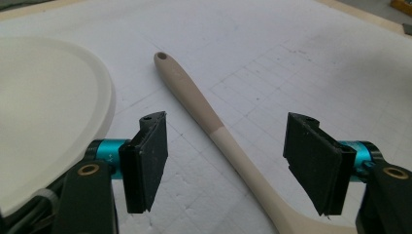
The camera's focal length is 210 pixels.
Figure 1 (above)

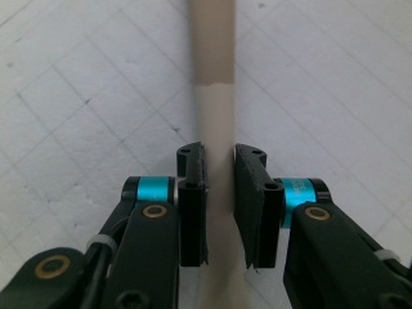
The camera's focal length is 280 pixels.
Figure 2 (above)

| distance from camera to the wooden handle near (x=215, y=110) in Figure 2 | 0.10 m |
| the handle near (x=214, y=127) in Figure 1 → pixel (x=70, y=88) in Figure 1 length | 0.13 m |
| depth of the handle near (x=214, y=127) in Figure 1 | 0.17 m |
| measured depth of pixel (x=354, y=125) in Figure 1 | 0.20 m |
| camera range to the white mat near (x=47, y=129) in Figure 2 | 0.11 m |
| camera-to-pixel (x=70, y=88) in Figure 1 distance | 0.19 m |
